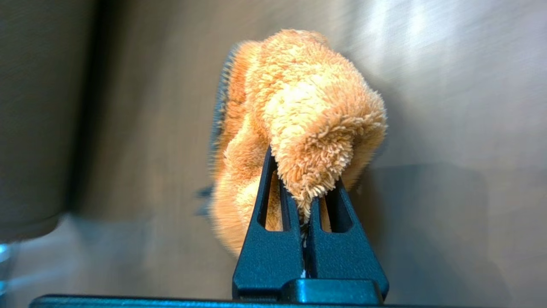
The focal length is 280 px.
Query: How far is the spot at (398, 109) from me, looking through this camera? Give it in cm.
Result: 14.9 centimetres
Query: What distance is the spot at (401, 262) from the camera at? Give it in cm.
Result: 14.5 centimetres
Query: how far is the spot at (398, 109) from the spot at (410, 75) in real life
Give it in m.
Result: 0.019 metres
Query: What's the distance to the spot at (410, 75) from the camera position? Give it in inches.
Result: 5.8 inches
